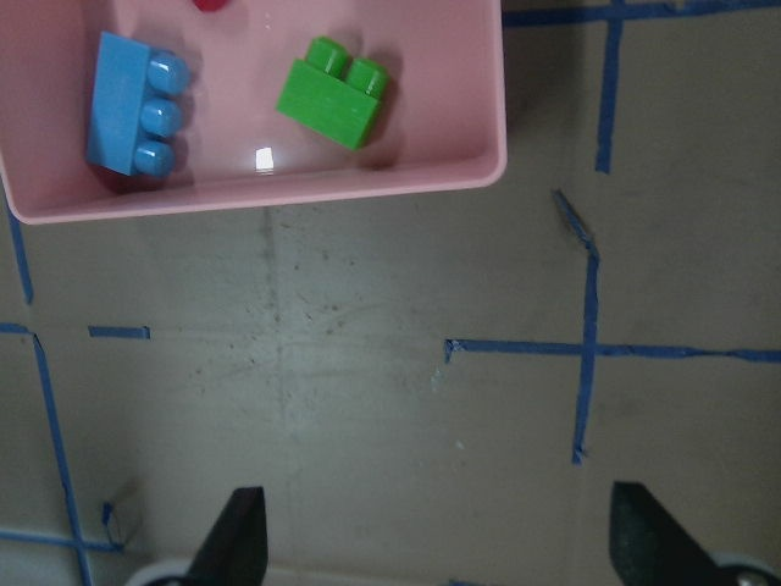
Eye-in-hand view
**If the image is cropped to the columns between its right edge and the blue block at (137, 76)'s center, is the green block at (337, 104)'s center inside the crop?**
yes

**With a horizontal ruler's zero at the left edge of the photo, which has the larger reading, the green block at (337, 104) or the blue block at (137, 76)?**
the green block

